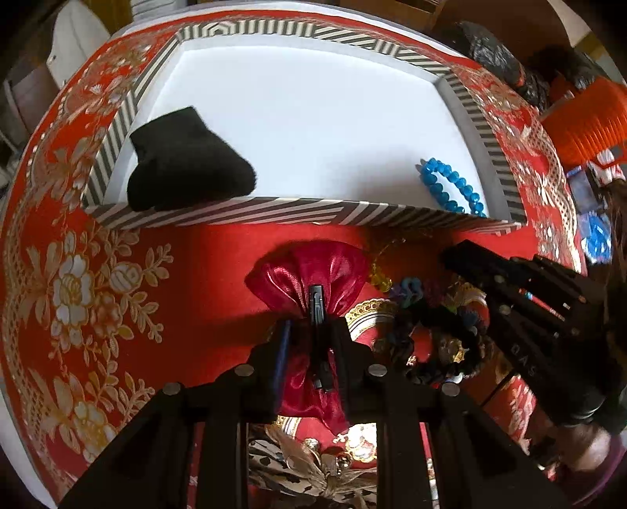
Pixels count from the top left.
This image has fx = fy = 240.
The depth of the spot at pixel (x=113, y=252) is 0.114 m.
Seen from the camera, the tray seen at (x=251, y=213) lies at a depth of 0.120 m.
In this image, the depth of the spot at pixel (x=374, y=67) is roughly 0.203 m.
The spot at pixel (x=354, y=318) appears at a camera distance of 0.138 m.
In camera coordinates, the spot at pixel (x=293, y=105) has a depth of 0.163 m.
